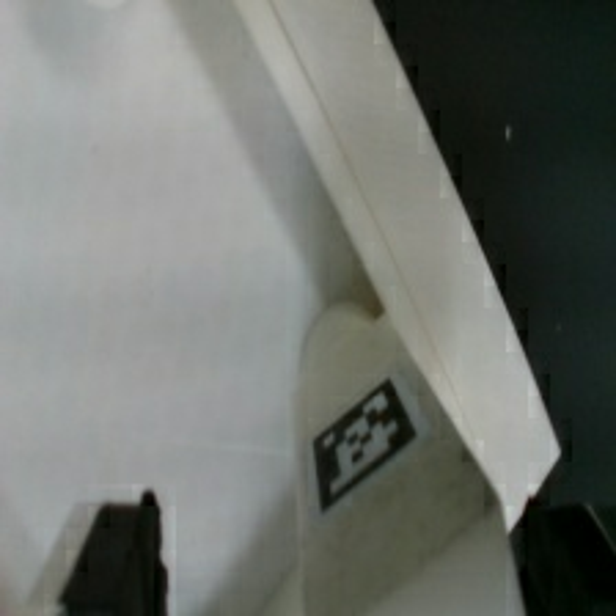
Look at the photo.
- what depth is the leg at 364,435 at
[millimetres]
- 95 mm
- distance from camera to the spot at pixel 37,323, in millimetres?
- 145 mm
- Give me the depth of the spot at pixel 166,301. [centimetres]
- 14.7 cm
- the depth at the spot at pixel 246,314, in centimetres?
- 14.9 cm
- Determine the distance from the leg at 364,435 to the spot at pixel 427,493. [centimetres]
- 2.3 cm
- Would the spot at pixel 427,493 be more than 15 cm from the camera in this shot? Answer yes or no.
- no
